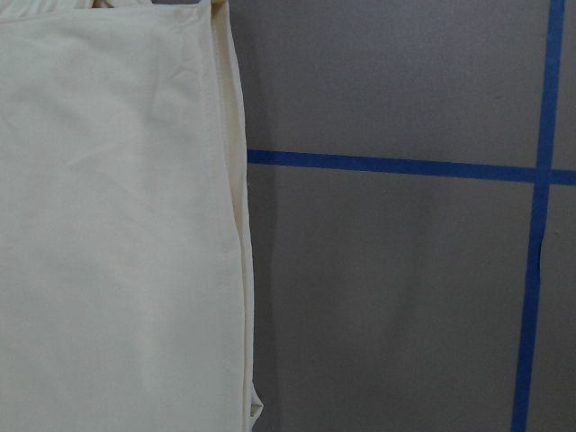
Now find how far the point at x=481, y=147 is from the point at x=157, y=115. Use millimetres. Return JSON. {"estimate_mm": 231}
What's the depth to the point at x=157, y=115? Use millimetres. Return JSON. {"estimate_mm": 305}
Quick one: depth of the point at x=357, y=226? Use millimetres. Return JSON. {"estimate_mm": 294}
How far into the scene is the point at x=481, y=147, counting from the camera? Use millimetres. Return JSON. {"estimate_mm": 285}
what is distance of the point at x=287, y=371 to the camera
Use millimetres. Return JSON. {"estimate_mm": 298}
distance camera the point at x=64, y=356
Use millimetres. Return JSON. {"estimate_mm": 312}
Say how far the point at x=64, y=356 is from the point at x=287, y=371. Use millimetres. Return JSON. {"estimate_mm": 169}
